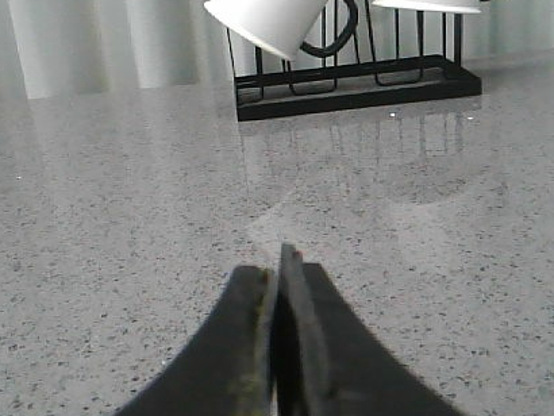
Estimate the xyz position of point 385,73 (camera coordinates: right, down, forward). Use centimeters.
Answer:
(11.7, -14.5, 71.0)

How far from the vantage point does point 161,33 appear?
2.463 ft

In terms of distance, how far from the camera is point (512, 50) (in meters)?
0.777

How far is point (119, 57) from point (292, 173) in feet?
1.283

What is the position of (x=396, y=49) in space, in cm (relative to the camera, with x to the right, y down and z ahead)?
(12.8, -17.0, 70.4)

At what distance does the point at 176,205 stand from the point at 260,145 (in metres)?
0.123

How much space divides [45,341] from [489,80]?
1.691 ft

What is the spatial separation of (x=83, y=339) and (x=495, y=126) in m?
0.366

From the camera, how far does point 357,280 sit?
332 mm

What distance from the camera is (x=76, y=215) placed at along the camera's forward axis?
0.440 m

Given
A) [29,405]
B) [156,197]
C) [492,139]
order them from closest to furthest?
1. [29,405]
2. [156,197]
3. [492,139]

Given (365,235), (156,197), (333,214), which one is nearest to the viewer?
(365,235)

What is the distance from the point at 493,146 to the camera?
0.490 m

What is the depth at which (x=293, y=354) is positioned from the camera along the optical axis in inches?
3.77

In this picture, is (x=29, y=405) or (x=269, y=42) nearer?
(x=29, y=405)

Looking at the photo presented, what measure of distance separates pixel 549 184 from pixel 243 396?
1.267ft

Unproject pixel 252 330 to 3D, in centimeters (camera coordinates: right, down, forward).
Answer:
(-0.3, 1.6, 9.0)

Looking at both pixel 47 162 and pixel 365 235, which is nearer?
pixel 365 235

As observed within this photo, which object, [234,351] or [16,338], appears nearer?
[234,351]

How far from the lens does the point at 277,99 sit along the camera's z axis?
0.659 metres

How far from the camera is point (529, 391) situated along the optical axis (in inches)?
9.87

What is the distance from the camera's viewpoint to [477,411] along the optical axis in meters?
0.244

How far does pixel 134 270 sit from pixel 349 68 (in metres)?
0.420
